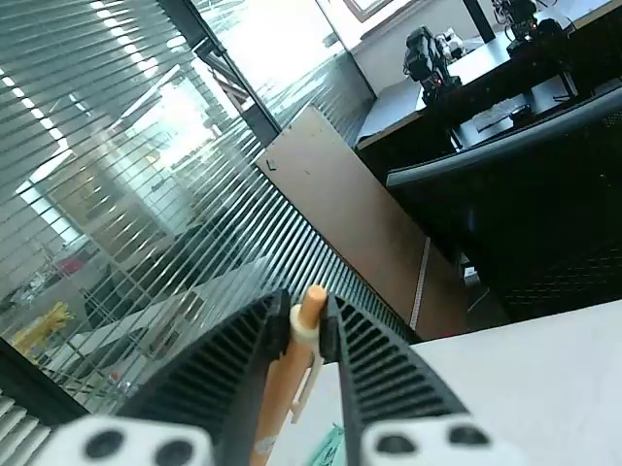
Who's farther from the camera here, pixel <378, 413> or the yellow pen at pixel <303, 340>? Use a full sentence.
Checking pixel <378, 413> against the yellow pen at pixel <303, 340>, the farther from the camera turns out to be the yellow pen at pixel <303, 340>.
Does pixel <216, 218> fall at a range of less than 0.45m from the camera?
No
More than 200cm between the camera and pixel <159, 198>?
No
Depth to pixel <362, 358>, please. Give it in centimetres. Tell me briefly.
Pixel <362, 358> sits 10.2cm from the camera.
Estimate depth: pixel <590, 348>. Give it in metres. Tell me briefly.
The depth of pixel <590, 348> is 0.455m.
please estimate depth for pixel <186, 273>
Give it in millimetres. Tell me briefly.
Pixel <186, 273> lies at roughly 987mm from the camera.
